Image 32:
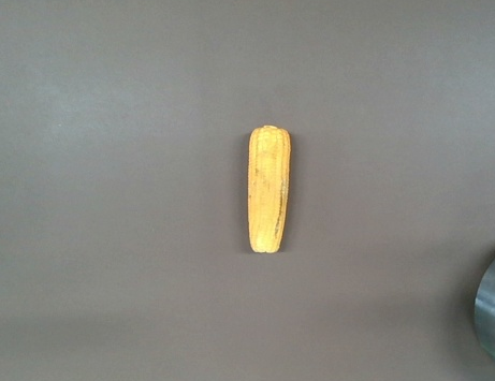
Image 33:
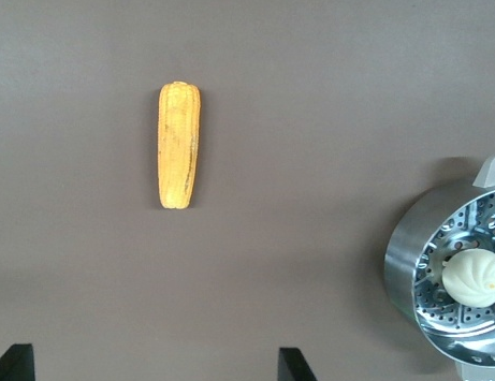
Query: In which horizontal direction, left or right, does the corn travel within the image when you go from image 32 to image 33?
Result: left
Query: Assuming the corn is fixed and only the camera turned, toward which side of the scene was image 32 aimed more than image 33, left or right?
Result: left
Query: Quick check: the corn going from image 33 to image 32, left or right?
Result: right
